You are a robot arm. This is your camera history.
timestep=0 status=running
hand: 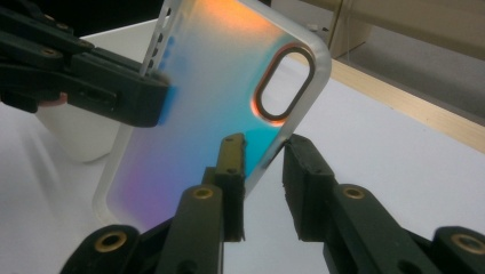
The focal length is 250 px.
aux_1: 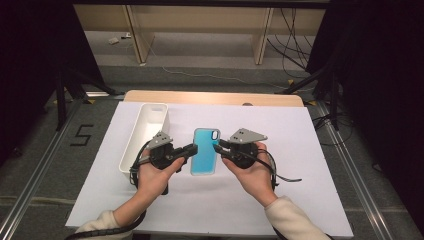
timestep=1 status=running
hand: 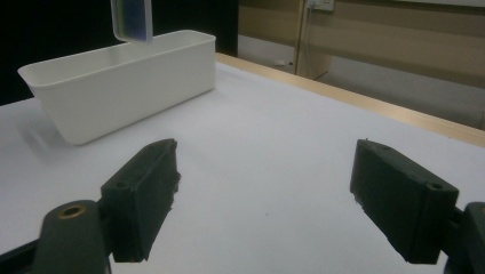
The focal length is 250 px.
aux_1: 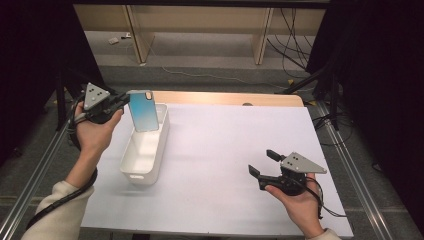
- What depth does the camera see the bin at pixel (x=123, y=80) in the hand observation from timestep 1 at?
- It's about 0.338 meters away.
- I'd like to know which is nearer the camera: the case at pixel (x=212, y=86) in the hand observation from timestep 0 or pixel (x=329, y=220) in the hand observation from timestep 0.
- Pixel (x=329, y=220) in the hand observation from timestep 0 is nearer.
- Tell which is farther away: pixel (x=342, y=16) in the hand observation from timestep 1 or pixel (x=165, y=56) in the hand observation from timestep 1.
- Pixel (x=342, y=16) in the hand observation from timestep 1 is farther.
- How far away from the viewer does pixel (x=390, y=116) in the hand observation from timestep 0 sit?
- That's 0.342 meters.
